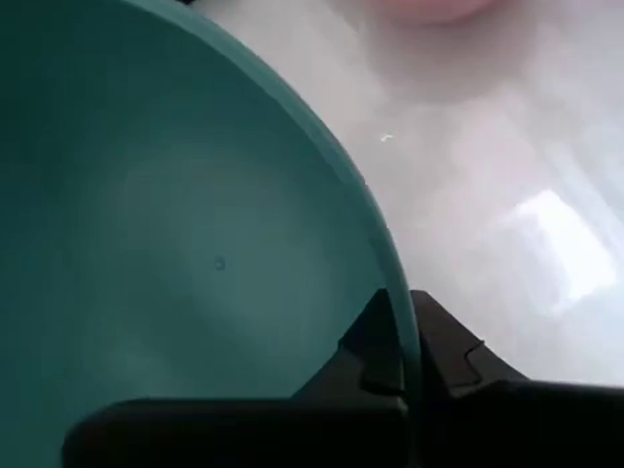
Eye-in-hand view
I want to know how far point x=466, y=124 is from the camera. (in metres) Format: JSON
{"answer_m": 0.305}
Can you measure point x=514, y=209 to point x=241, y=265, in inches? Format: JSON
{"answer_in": 8.7}
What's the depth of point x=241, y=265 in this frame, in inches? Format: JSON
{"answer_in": 5.1}
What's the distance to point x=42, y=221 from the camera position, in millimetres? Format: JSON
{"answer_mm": 138}
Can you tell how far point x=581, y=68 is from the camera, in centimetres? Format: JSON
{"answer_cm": 28.3}
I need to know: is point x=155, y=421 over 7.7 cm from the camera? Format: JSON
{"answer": false}
